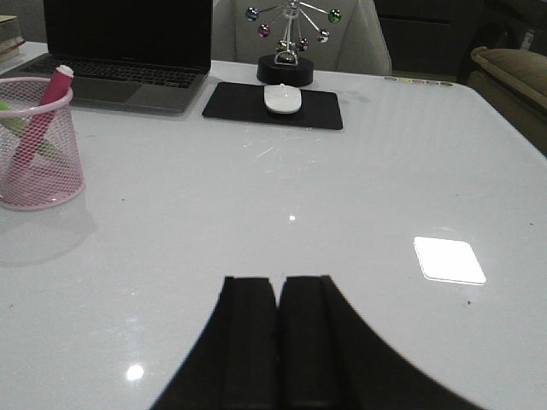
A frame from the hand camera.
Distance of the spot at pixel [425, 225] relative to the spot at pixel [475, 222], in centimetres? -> Just about 5.7 centimetres.
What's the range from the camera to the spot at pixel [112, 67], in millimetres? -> Depth: 737 millimetres.
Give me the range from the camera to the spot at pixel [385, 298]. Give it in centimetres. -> Estimated at 33.8 centimetres.
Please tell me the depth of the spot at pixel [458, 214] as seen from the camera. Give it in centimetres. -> I'd estimate 44.7 centimetres.
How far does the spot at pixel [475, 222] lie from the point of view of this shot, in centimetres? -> Depth: 43.9 centimetres.
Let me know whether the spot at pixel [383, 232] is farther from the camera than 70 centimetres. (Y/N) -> N.
